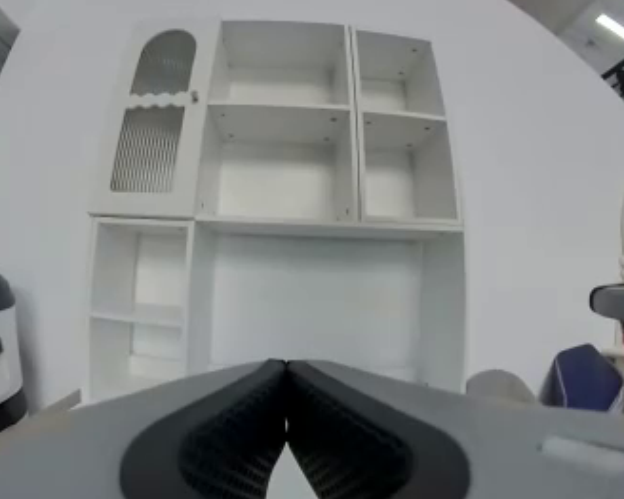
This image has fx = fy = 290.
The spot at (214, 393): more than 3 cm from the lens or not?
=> yes
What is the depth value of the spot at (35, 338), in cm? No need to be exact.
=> 78 cm
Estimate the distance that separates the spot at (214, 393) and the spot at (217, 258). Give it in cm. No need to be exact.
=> 85 cm
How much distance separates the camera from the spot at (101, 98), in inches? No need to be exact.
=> 35 in
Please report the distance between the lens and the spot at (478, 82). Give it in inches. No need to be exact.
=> 43 in
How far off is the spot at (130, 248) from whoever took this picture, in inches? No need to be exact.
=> 32 in
